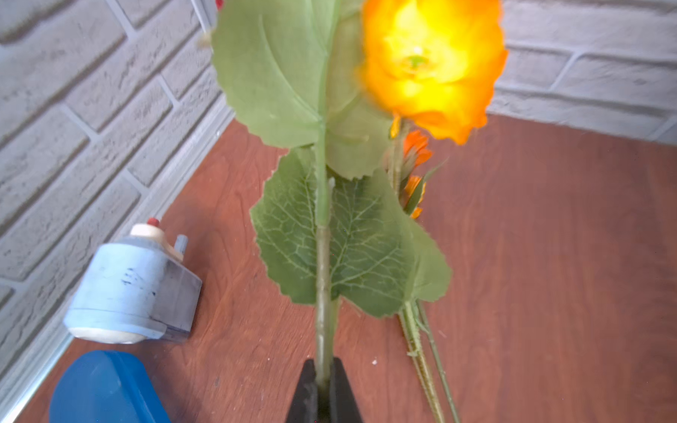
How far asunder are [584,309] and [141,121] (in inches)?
21.24

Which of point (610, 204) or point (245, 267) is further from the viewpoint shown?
point (610, 204)

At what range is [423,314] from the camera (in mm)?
232

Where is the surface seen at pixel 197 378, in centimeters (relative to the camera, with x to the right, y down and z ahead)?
(-12.5, 13.8, 20.9)

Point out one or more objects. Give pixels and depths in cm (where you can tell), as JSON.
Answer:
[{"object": "pale blue cylinder", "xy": [132, 288], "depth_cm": 17.1}, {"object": "orange-yellow fabric flower", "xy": [433, 61]}]

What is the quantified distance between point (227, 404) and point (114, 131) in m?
0.326

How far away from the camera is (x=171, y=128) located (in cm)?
38.1

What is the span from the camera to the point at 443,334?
227 mm

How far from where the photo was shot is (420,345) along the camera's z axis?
0.715ft

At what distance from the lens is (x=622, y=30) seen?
0.291 meters

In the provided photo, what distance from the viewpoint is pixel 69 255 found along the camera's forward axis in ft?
0.939

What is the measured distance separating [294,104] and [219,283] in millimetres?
225

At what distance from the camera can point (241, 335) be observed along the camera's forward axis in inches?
8.94

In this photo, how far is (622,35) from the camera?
293 millimetres

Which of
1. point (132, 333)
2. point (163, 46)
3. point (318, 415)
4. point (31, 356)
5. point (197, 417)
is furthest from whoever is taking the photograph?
point (163, 46)

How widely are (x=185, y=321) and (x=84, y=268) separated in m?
0.208

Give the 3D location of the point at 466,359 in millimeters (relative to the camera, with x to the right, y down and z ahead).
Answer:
(109, 119, 218)

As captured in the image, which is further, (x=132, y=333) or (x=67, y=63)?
(x=67, y=63)
